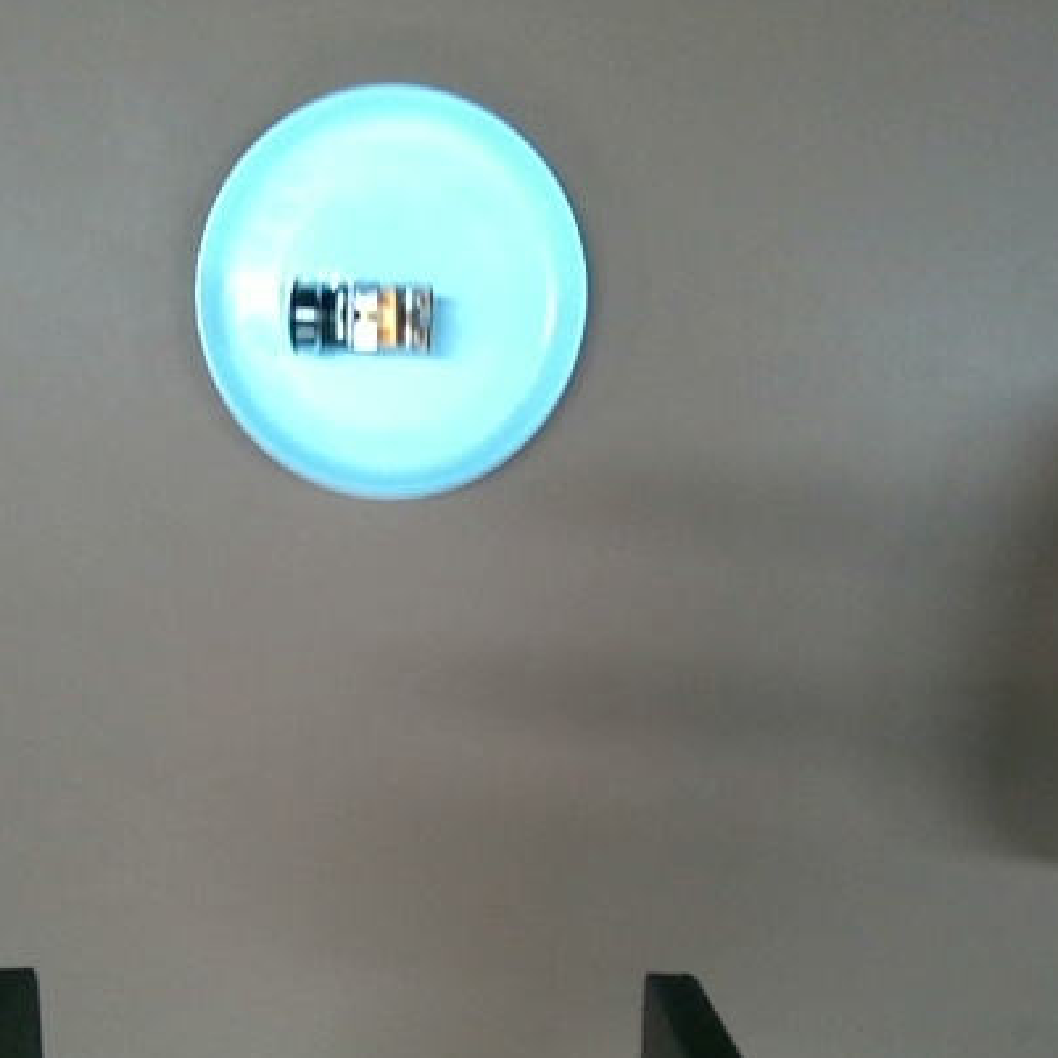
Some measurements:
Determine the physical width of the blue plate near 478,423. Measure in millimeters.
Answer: Roughly 186 millimeters.
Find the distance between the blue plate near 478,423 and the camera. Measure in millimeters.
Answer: Roughly 508 millimeters.
